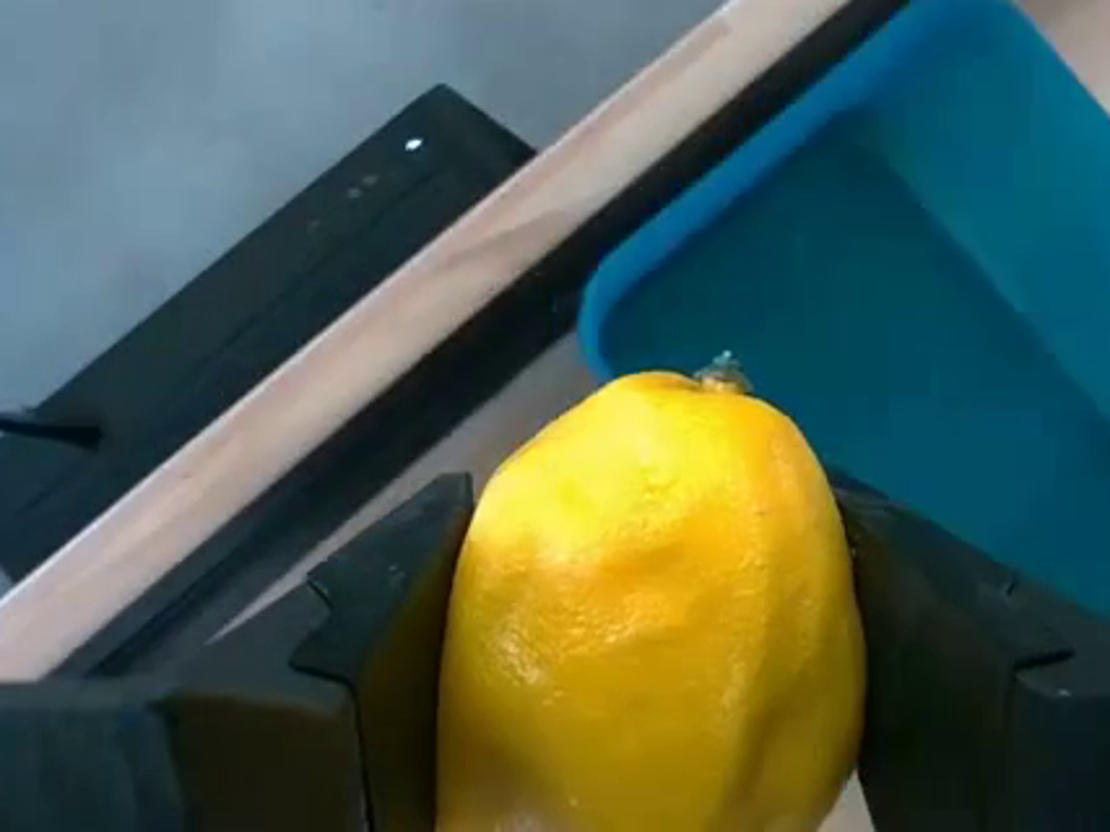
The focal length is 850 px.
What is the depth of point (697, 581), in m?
0.074
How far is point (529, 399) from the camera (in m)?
0.238
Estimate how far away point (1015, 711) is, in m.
0.064
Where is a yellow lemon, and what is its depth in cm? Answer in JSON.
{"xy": [653, 599], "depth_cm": 7.3}
